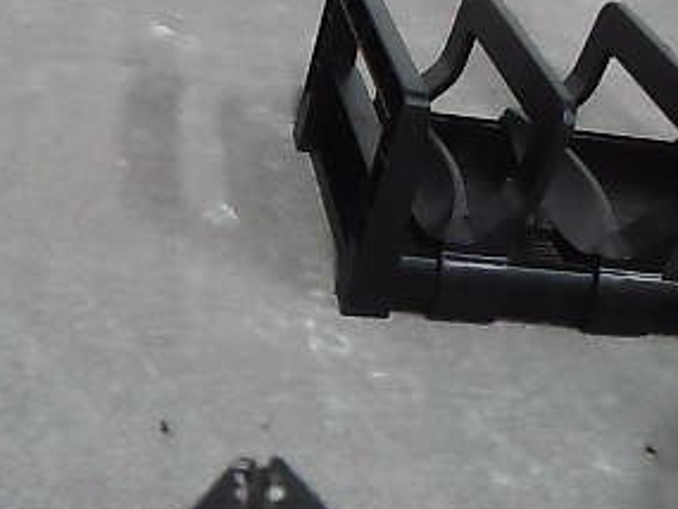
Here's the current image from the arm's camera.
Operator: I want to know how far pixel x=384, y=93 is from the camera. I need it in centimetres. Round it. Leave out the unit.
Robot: 33
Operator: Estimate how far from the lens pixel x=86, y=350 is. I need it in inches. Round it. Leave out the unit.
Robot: 12
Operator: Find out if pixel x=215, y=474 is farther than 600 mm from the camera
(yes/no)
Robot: no
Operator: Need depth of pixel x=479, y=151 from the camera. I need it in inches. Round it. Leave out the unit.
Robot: 18
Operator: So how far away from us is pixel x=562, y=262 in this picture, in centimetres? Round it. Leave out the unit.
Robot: 37
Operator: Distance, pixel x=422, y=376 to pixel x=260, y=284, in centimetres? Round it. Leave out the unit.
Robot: 6
